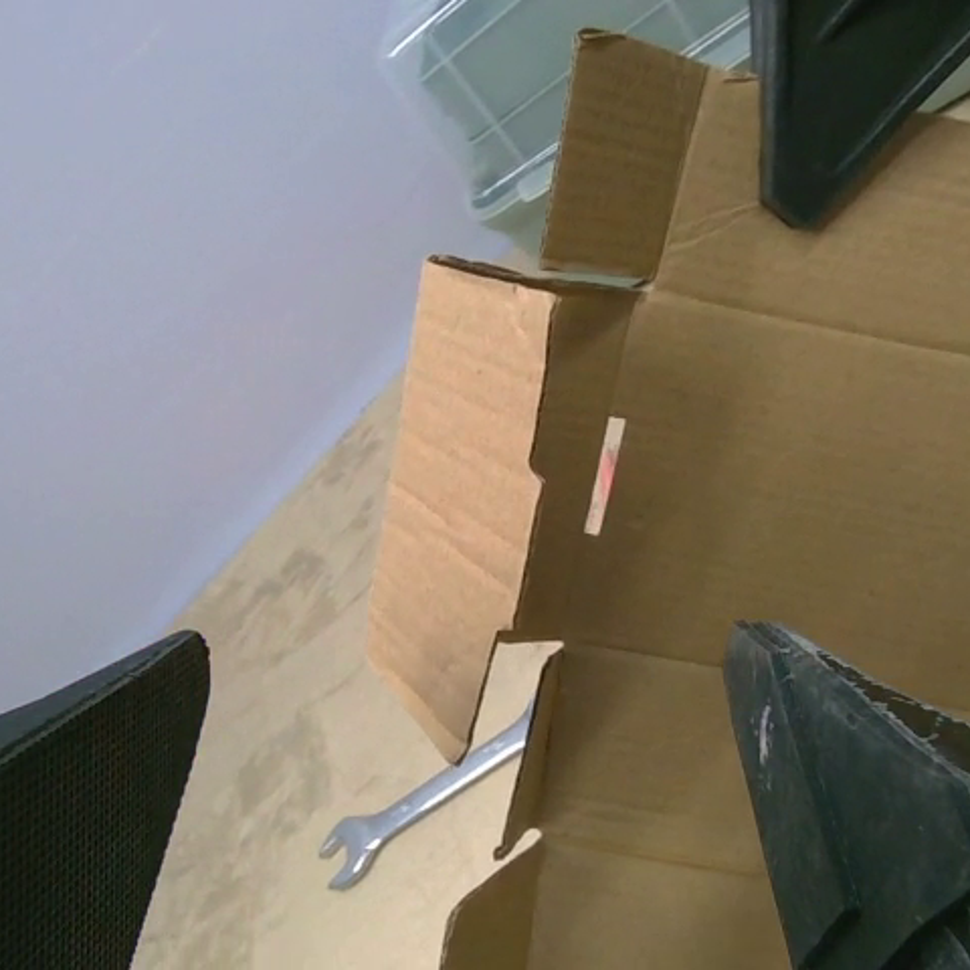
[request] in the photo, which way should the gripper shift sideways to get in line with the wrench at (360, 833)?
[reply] left
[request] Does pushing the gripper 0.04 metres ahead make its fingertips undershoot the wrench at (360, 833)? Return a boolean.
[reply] true
